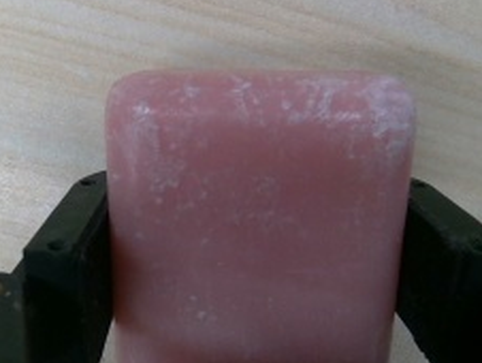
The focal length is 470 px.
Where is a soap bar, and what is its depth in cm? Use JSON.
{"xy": [261, 156], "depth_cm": 7.1}
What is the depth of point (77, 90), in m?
0.10
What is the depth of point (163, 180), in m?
0.07
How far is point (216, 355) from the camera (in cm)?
7.9
